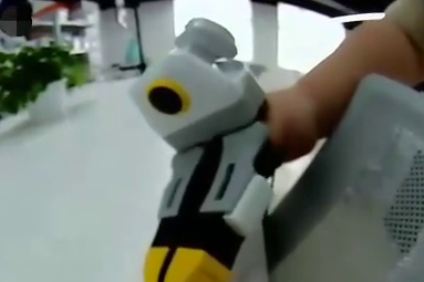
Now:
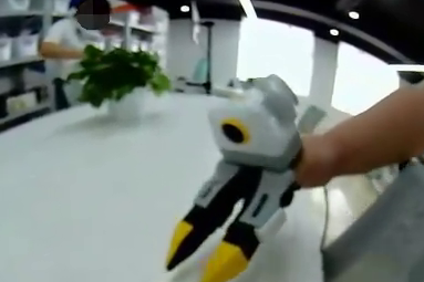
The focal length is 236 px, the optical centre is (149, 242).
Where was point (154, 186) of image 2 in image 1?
[53, 186]
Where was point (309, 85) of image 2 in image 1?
[251, 51]
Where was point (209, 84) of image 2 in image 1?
[144, 65]
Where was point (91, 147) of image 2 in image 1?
[5, 158]
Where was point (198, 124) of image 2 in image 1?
[125, 108]
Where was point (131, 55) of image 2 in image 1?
[39, 51]
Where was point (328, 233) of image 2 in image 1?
[273, 196]
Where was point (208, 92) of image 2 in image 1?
[142, 73]
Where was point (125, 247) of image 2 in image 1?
[10, 268]
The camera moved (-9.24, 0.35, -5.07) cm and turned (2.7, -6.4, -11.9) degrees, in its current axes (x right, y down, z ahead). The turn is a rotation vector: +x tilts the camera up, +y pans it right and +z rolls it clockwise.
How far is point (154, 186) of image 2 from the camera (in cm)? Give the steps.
Same point in image 1: (53, 186)
Lens distortion: too large to triangulate
Depth: about 37.8 cm
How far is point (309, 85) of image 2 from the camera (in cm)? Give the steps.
Same point in image 1: (251, 51)
Lens distortion: too large to triangulate
Depth: about 305.4 cm
